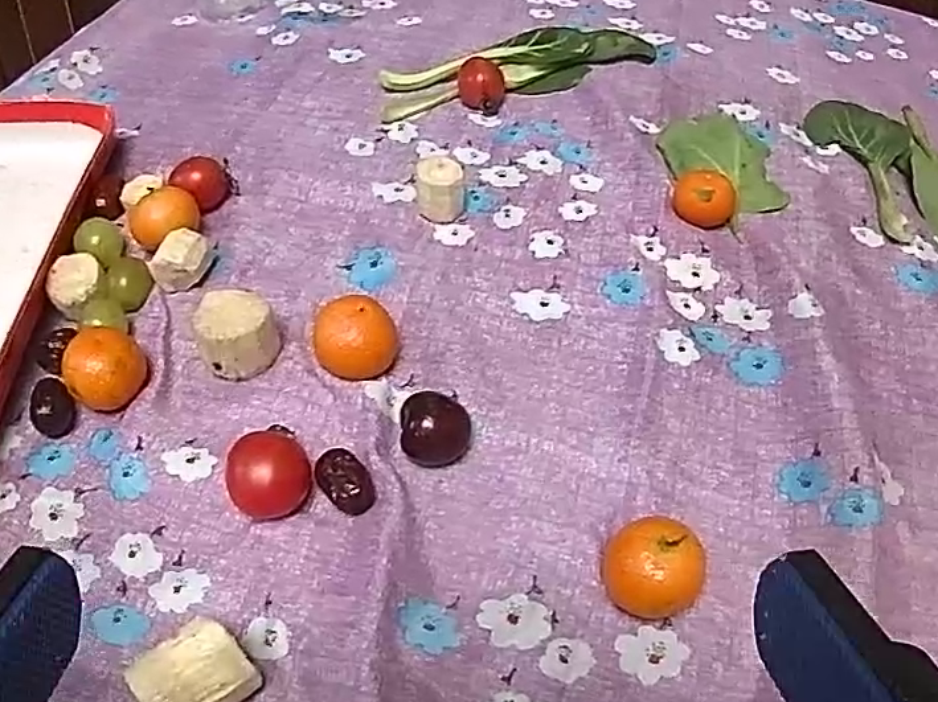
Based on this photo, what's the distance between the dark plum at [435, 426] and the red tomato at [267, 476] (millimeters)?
Close to 66 millimetres.
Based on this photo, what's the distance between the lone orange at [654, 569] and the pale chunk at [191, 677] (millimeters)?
Close to 153 millimetres.
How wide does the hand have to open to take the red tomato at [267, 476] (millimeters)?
About 34 millimetres.
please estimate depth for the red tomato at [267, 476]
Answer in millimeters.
Maybe 286 millimetres.
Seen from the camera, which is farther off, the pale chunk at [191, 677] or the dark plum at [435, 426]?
Looks like the dark plum.
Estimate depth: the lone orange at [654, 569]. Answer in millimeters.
About 253 millimetres.
